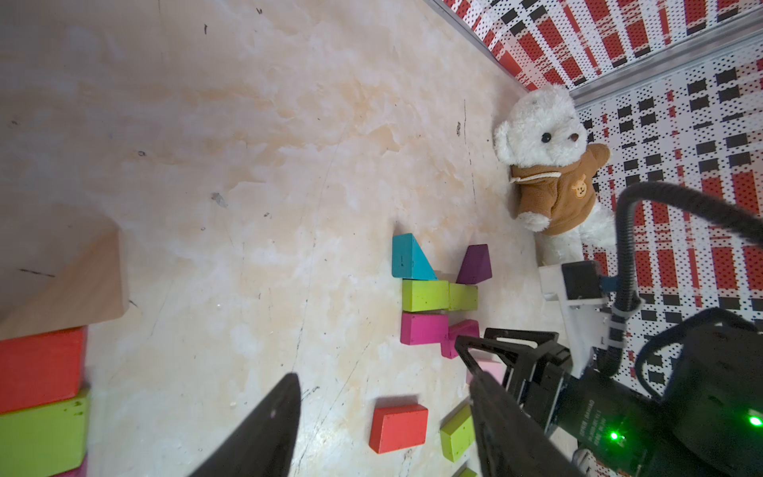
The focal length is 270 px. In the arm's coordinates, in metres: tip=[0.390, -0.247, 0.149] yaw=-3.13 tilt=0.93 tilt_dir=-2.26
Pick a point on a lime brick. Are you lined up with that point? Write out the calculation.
Lime brick: pixel (425, 295)
Spot straight below the gripper: (265, 338)
Error right in the picture ≈ 0.153 m
Error up in the picture ≈ 0.026 m
Picture right, in the arm's axes = (cos(yaw), sin(yaw)) = (cos(-3.13), sin(-3.13)) = (-1.000, -0.012)
Picture up, in the arm's axes = (-sin(yaw), cos(yaw)) = (0.012, -1.000)
Move = error right * picture right + error up * picture up = 0.153 * (-1.000, -0.012) + 0.026 * (0.012, -1.000) = (-0.153, -0.028) m
Goal = tip + move = (0.390, -0.247) + (-0.153, -0.028) = (0.237, -0.275) m
Length of the move = sqrt((-0.153)^2 + (-0.028)^2) = 0.156 m
Lined up (within 0.02 m)? 0.156 >= 0.02, so no
